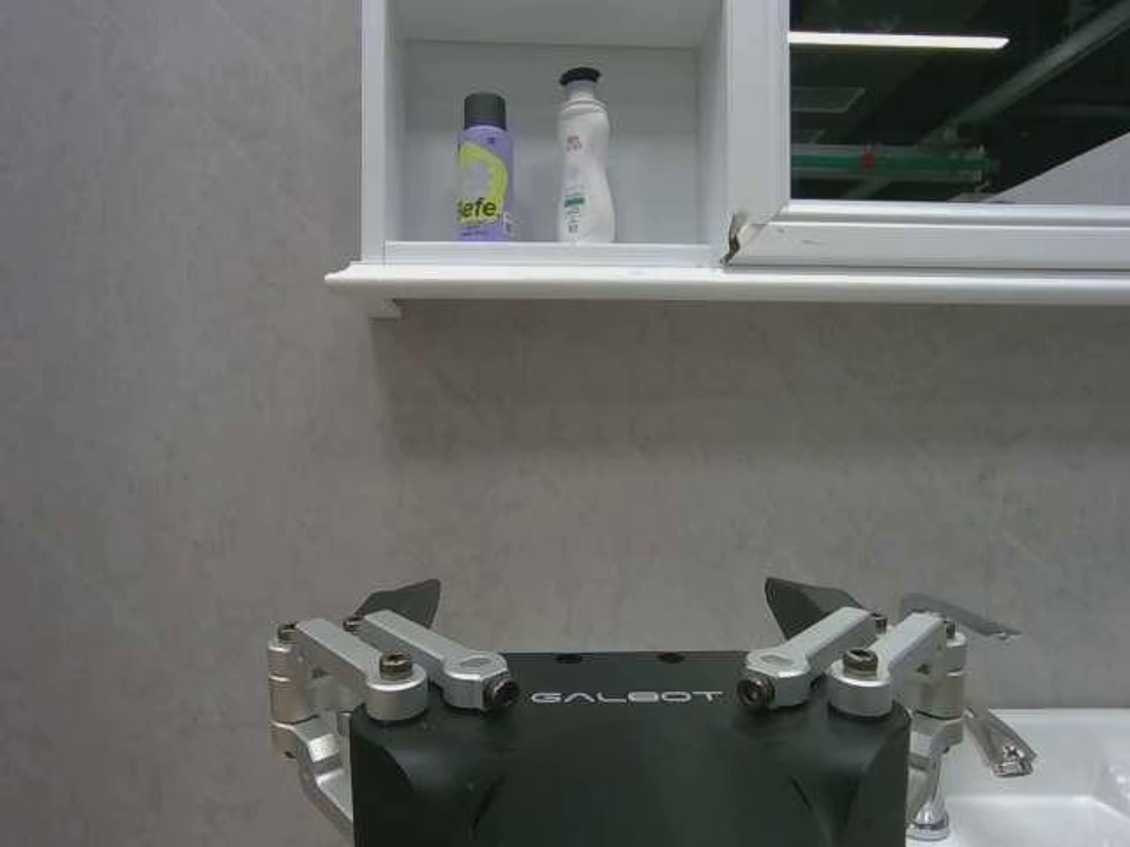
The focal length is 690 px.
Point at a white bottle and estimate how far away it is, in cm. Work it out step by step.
Location: (587, 219)
Endpoints: (586, 67), (586, 242)
Size in pixels = 242 - 67 = 175 px
Actual size ≈ 13.8 cm
Distance = focal length · actual size / size in pixels = 690 · 13.8 / 175 = 54.4 cm
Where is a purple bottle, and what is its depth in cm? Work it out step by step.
Location: (484, 193)
Endpoints: (485, 94), (485, 240)
Size in pixels = 240 - 94 = 146 px
Actual size ≈ 11.7 cm
Distance = focal length · actual size / size in pixels = 690 · 11.7 / 146 = 55.3 cm
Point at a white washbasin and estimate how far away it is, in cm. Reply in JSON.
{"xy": [1072, 803], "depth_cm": 60.4}
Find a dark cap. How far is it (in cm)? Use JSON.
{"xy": [484, 110], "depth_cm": 53.8}
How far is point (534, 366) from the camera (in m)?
0.63
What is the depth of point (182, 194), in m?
0.62
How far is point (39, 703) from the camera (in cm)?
61.4
